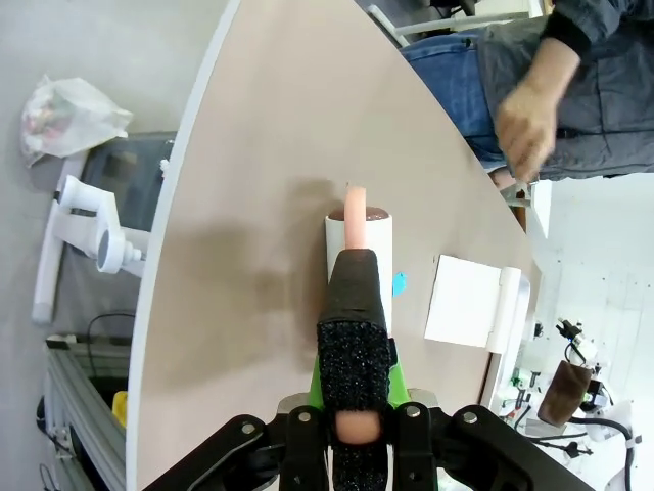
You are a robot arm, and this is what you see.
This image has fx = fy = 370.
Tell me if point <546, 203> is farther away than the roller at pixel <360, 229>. yes
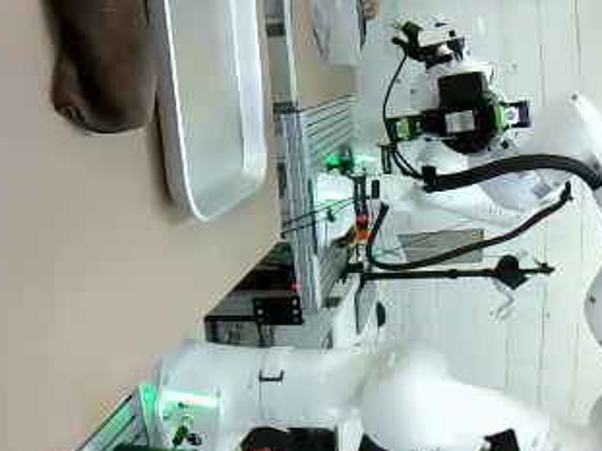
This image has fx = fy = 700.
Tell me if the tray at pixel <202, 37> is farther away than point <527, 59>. no
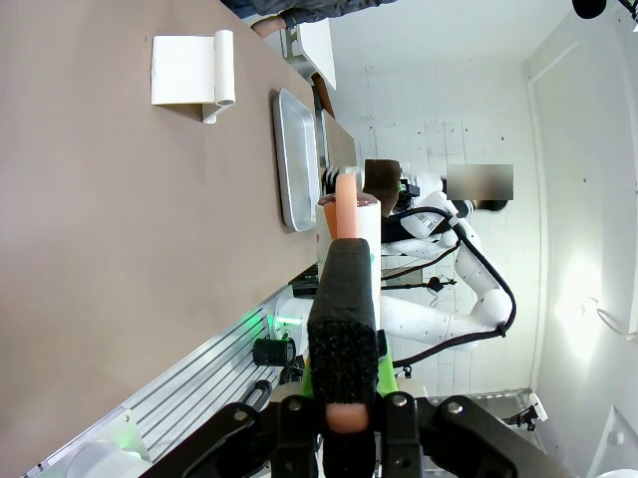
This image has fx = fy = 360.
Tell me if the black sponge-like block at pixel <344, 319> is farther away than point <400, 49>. no
